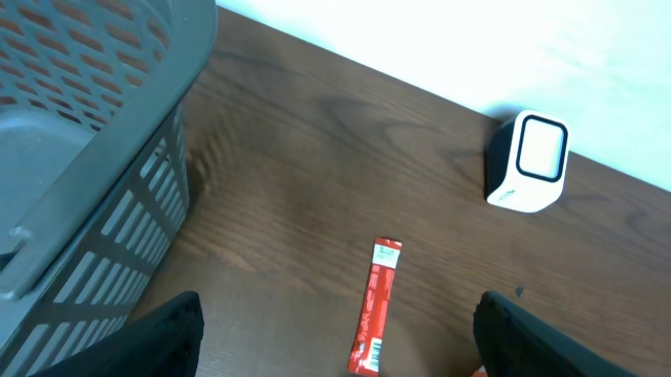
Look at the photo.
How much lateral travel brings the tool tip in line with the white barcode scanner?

Right 25.3 cm.

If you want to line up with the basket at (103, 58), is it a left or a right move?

Left.

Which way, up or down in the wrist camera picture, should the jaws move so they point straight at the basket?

Up.

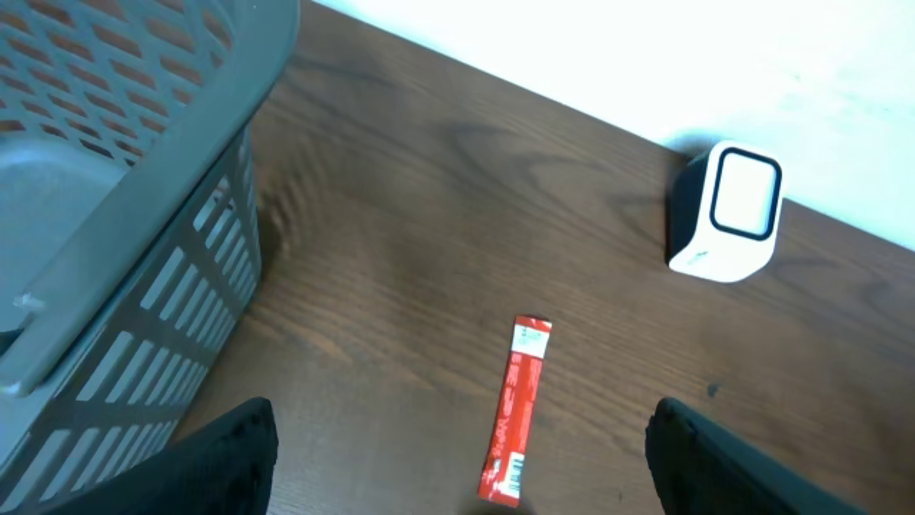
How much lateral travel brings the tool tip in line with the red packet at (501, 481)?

Right 3.3 cm.

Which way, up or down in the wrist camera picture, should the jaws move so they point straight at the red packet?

Down.

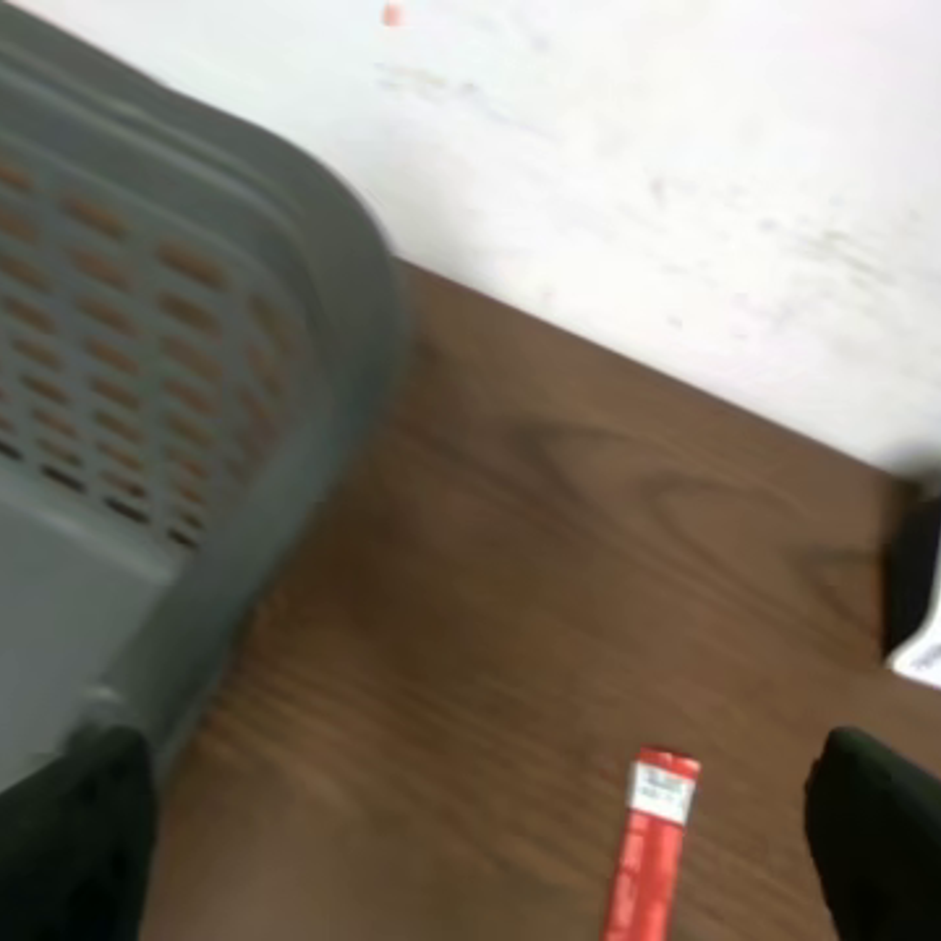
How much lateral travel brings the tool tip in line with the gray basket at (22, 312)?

Left 17.7 cm.

